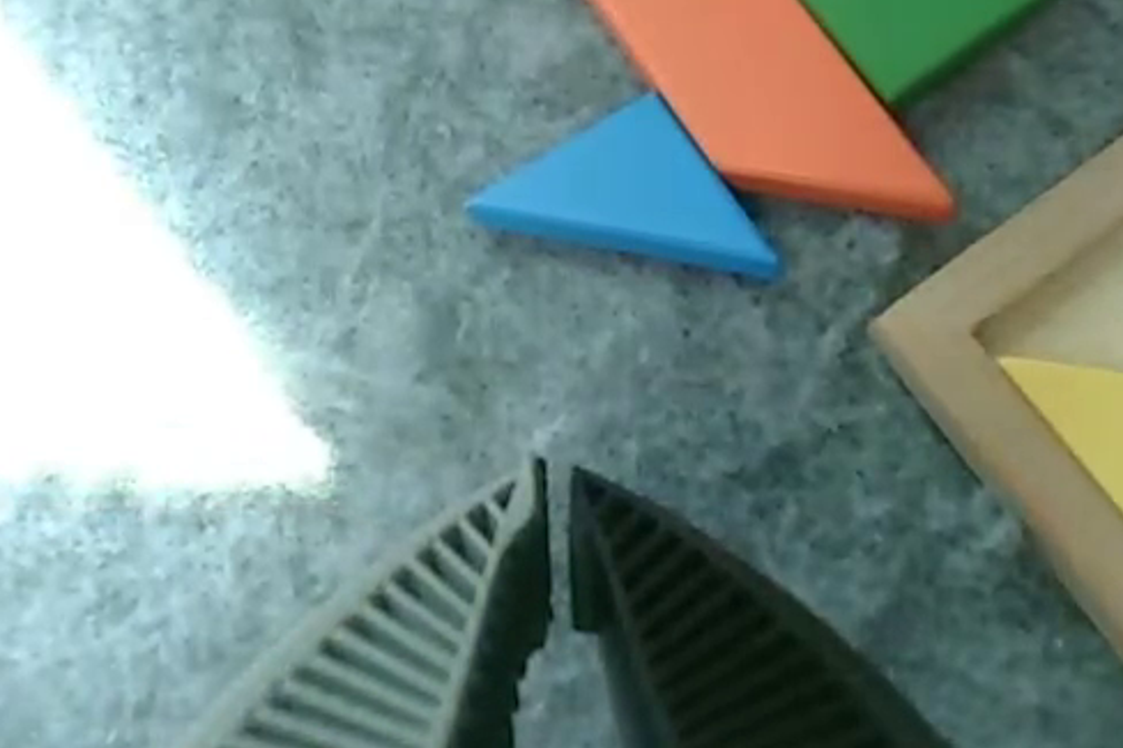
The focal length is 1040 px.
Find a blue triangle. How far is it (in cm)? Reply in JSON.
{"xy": [629, 194], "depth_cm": 13.8}
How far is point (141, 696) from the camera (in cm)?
13.5
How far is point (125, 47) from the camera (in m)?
0.155
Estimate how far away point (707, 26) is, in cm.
14.4
